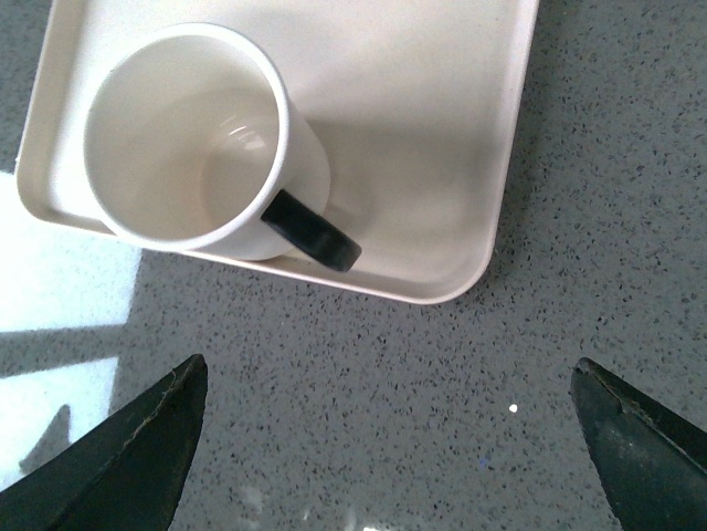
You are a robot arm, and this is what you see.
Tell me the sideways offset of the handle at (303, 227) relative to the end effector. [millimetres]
Left: 29 millimetres
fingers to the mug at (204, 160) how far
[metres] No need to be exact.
0.21 metres
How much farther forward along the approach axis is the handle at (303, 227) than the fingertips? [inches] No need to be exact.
3 inches
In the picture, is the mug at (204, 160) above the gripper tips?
Yes
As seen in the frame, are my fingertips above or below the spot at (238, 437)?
Above
